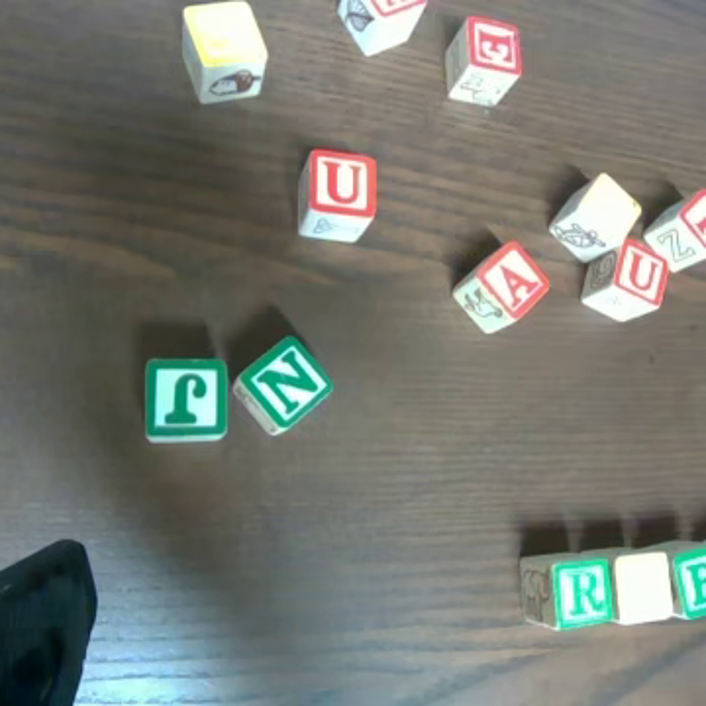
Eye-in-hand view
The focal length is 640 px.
Which way, leftward or rightward in the camera's view, must the numbered cube near <485, 50> be slid to knock into the red-lettered cube near <338, 197>?
leftward

Which object has less sideways clearance from the picture's right border, the red-lettered cube near <338, 197> or the numbered cube near <485, 50>?
the numbered cube

